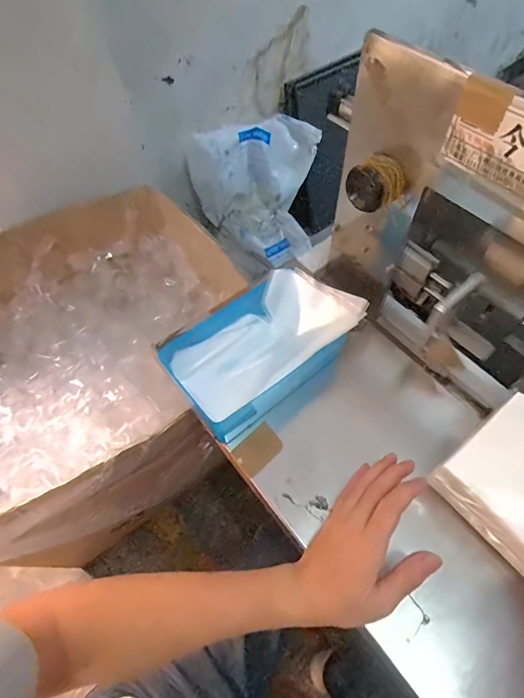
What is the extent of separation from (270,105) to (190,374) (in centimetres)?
120.9

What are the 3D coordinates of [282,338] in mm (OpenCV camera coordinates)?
(27, -14, 515)

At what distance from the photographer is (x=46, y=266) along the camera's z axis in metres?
0.81

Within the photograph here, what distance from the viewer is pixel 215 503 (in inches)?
32.29

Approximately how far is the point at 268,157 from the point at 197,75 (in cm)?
30.4

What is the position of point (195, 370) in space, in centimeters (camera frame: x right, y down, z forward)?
(-8.0, 2.6, 48.0)

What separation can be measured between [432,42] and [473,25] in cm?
28.3

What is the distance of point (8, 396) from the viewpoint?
76.1 centimetres

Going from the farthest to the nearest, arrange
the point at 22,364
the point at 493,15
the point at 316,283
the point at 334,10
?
the point at 493,15, the point at 334,10, the point at 22,364, the point at 316,283

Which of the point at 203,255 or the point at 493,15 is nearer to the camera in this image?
the point at 203,255

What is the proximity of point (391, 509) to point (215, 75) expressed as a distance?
126.9 cm

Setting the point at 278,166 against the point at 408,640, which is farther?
the point at 278,166

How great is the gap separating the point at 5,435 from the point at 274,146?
1.10 m

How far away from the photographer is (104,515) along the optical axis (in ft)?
2.11

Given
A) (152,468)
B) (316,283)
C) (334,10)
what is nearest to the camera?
(316,283)

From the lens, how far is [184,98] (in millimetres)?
1100

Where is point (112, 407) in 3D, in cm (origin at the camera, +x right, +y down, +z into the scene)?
(-27.8, 11.0, 73.4)

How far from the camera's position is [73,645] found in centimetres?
29.9

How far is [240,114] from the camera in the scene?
4.266 feet

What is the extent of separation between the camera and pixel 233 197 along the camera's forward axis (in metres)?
1.28

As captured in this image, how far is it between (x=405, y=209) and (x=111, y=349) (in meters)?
0.61

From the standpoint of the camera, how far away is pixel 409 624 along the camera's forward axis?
1.216 feet

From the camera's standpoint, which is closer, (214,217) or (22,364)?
(22,364)
